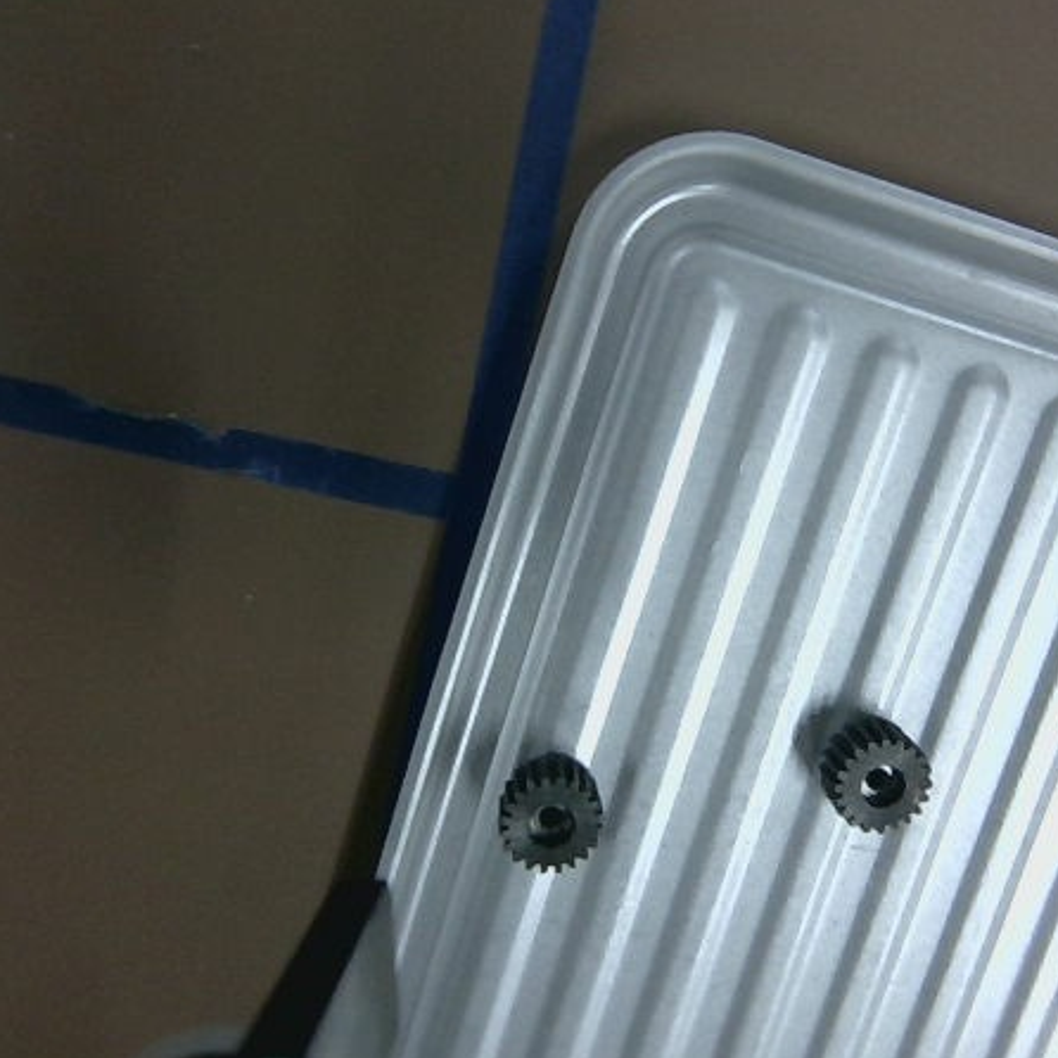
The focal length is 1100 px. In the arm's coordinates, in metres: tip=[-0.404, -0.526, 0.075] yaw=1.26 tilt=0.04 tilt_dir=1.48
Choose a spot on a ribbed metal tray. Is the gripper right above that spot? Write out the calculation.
Ribbed metal tray: at (1014, 477)
Going straight down, the gripper lands at: (684, 749)
Error right in the picture ≈ 0.070 m
Error up in the picture ≈ 0.058 m
Picture right, in the arm's axes = (cos(yaw), sin(yaw)) = (cos(1.26), sin(1.26)) = (0.306, 0.952)
Picture up, in the arm's axes = (-sin(yaw), cos(yaw)) = (-0.952, 0.306)
Move = error right × picture right + error up × picture up = 0.070 × (0.306, 0.952) + 0.058 × (-0.952, 0.306) = (-0.034, 0.084) m
New position = tip + move = (-0.404, -0.526) + (-0.034, 0.084) = (-0.438, -0.442) m
Length of the move = √((-0.034)² + 0.084²) = 0.091 m
Lined up (within 0.02 m)? 0.091 ≥ 0.02, so no
